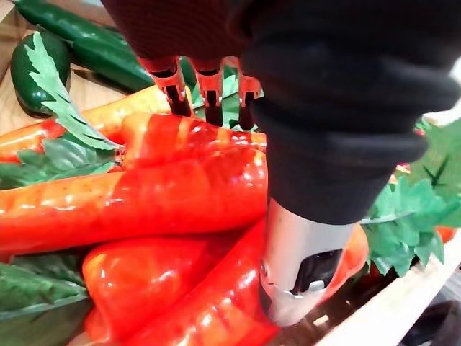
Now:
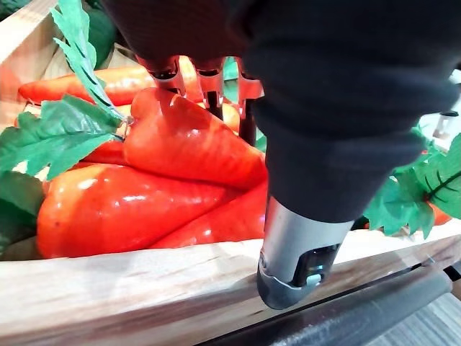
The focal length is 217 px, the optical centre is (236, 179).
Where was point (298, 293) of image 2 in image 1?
on the gripper
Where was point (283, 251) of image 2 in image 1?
on the gripper
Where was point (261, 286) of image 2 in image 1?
on the gripper
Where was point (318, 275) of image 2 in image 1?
on the gripper
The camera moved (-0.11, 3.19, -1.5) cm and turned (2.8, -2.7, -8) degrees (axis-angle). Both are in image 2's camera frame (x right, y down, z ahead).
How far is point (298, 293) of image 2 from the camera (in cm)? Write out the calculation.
Same point in image 1: it moves with the camera, so can't triangulate
Depth by eye ~ 7.9 cm
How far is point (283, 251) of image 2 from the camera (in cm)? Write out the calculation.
Same point in image 1: it moves with the camera, so can't triangulate
Depth by eye ~ 7.0 cm
